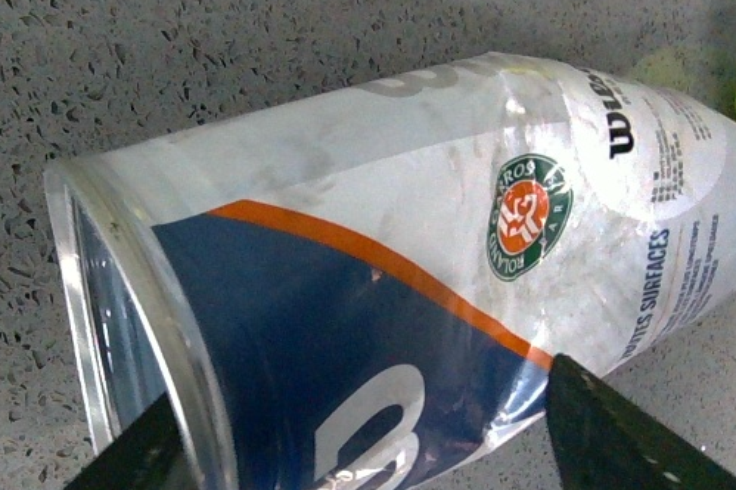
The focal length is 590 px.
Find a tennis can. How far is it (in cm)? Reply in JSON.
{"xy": [413, 276], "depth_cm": 9.8}
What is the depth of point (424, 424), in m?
0.105
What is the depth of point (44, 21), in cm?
12.2
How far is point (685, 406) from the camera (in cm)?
30.5
